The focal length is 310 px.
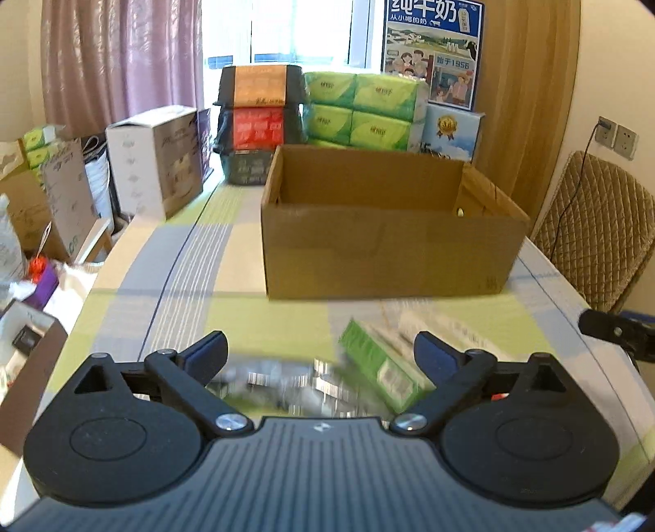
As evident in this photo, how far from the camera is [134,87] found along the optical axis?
43.16 inches

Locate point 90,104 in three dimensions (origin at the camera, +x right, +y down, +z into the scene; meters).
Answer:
(-1.211, -0.814, 1.094)

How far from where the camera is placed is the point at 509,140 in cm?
75.5

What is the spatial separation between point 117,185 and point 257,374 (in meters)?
0.48

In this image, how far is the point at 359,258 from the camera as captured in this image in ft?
1.10

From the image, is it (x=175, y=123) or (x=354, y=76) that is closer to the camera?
(x=175, y=123)

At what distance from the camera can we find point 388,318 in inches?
14.12

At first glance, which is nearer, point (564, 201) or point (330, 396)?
point (330, 396)

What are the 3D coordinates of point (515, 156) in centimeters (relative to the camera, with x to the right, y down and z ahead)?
(61.4, -32.9, 79.0)

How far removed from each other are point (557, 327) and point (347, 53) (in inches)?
69.60

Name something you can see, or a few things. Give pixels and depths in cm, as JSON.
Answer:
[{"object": "tablecloth", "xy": [184, 262], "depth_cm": 41.6}]

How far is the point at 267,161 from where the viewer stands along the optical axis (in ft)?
1.93

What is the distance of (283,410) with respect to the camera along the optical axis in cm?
24.5

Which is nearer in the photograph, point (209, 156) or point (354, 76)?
point (354, 76)

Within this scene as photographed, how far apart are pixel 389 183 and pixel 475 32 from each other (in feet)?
1.40

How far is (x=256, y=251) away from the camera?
0.45 metres

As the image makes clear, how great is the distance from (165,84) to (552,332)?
5.465 feet

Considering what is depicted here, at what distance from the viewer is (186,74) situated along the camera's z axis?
1.14m
